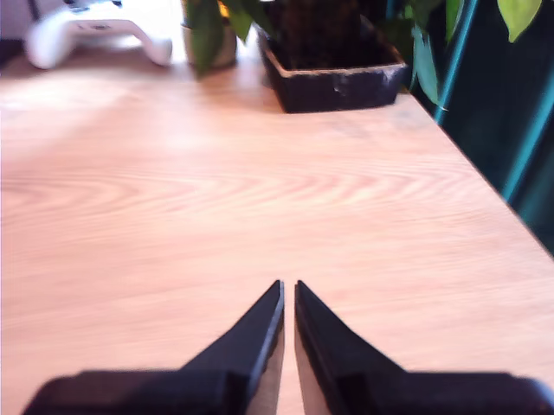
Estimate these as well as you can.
depth of the white game controller at [87, 30] (mm) ... 444
distance from camera to the black plant tray at [334, 73] (mm) ... 366
less depth (the spot at pixel [224, 175] vs the spot at pixel [118, 92]) ... spot at pixel [224, 175]
the white game controller at [87, 30] to the black plant tray at [334, 73] straight line (mm) ... 288
lens-to-spot at pixel [531, 359] distance (mm) ... 203
estimated depth of the spot at pixel [241, 391] (mm) ... 67
the spot at pixel [236, 162] range from camera (mm) ... 325
